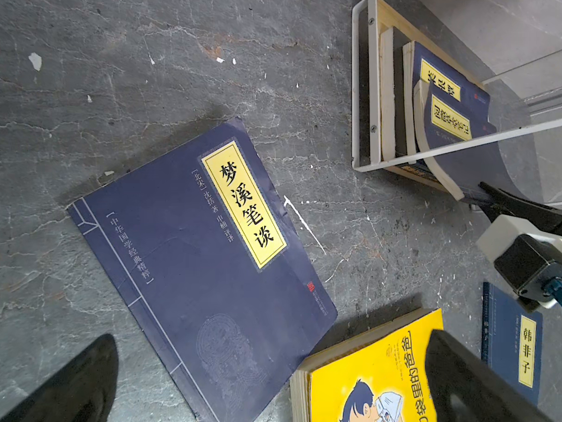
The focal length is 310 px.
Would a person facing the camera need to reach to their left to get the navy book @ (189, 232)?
no
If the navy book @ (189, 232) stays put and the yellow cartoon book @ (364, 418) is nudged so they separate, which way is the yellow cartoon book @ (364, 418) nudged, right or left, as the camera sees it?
right
